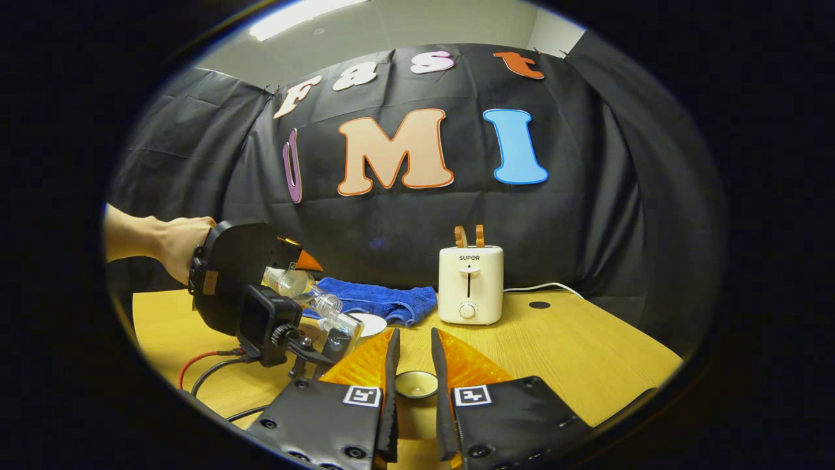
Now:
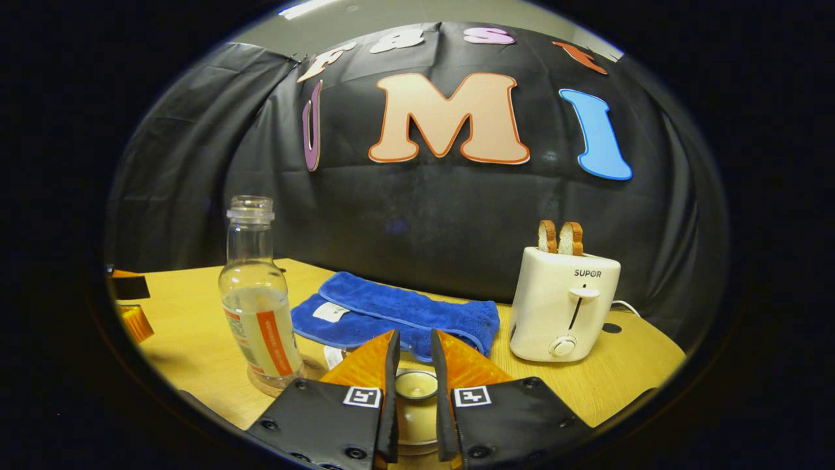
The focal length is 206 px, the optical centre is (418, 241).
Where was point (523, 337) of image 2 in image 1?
[443, 306]
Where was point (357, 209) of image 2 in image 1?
[334, 230]
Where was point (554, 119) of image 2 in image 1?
[475, 142]
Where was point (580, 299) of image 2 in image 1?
[469, 275]
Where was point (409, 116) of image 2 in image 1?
[364, 157]
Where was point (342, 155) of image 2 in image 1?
[319, 190]
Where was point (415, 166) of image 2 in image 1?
[371, 196]
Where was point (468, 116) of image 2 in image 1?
[406, 152]
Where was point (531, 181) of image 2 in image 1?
[456, 197]
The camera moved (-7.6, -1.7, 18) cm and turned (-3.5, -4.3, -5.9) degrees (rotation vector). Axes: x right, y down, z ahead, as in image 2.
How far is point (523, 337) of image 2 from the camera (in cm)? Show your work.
Match in image 1: (443, 306)
Lens distortion: too large to triangulate
Depth by eye: about 22.3 cm
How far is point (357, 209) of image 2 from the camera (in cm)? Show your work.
Match in image 1: (334, 230)
Lens distortion: small
Without the rotation = (334, 230) rotated by (3.5, 4.3, 5.9) degrees = (353, 210)
Shift in x = 353 - 357 = -4 px, too small to triangulate
Depth by eye: about 52.3 cm
